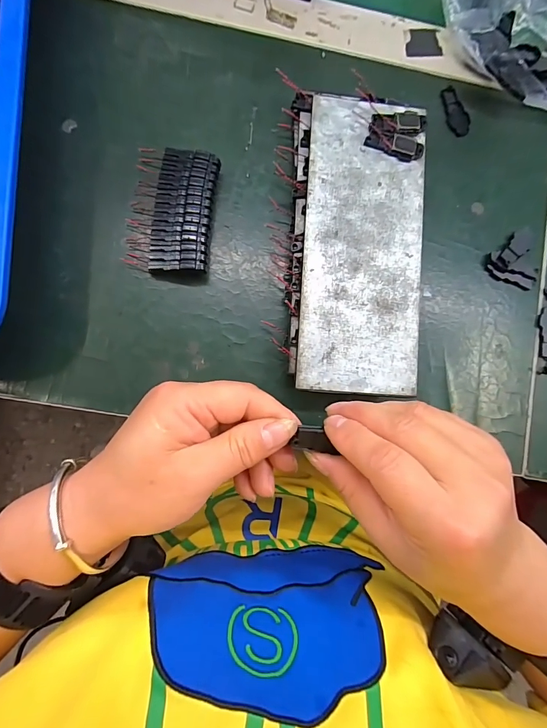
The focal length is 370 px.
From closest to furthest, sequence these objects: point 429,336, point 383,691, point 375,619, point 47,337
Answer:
1. point 383,691
2. point 375,619
3. point 47,337
4. point 429,336

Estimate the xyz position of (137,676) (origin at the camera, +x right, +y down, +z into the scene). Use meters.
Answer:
(-0.062, 0.142, 0.165)

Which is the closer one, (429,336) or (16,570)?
(16,570)

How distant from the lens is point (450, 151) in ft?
0.927

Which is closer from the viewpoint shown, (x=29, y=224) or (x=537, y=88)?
(x=29, y=224)

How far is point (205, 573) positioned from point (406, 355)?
0.182m

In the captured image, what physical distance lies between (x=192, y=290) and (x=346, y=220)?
11.4cm

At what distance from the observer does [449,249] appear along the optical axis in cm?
27.7

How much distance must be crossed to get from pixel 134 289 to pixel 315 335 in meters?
0.127

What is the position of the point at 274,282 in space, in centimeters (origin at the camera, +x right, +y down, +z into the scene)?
(0.1, -5.9, 26.3)

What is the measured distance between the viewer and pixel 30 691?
6.23 inches

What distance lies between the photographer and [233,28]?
273 mm

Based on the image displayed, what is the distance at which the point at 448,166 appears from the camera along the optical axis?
0.283 meters

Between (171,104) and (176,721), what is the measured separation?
364 mm

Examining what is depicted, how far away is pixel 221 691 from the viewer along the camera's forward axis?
0.171 m

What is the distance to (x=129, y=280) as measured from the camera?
9.82 inches

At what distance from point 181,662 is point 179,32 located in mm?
400

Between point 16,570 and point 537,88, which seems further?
point 537,88

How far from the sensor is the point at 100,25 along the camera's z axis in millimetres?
264

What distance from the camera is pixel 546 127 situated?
29.3 cm

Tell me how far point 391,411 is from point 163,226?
188 millimetres

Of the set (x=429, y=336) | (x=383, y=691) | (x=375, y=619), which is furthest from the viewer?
(x=429, y=336)

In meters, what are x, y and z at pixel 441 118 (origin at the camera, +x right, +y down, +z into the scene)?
(0.130, -0.190, 0.283)
